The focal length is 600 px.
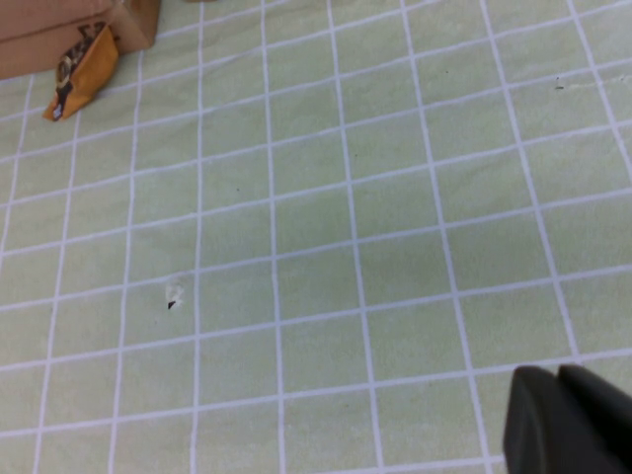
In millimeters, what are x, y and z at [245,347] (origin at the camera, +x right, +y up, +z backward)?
(-37, -53, -327)

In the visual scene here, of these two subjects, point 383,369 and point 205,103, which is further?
point 205,103

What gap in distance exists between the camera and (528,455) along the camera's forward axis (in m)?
0.103

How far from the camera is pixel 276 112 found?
15.31 inches

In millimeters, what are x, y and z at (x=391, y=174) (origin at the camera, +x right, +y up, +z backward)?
(45, 44, -347)

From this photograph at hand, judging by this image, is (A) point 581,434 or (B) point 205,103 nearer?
(A) point 581,434

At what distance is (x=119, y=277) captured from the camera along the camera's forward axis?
36.9 centimetres

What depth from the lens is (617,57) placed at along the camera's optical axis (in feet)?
1.108

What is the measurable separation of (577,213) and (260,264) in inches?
6.76

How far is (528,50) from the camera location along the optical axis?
0.356 m

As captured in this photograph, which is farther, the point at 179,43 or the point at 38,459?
the point at 179,43

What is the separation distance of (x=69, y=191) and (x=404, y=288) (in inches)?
9.49

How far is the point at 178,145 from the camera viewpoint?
40.0 cm

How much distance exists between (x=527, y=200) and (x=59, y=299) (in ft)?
0.926

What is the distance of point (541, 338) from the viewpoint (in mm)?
287

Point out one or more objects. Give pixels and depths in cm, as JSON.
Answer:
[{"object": "checked green mat", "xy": [316, 248], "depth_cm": 34.0}]

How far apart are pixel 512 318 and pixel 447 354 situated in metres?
0.036

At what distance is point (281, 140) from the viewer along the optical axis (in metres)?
0.379
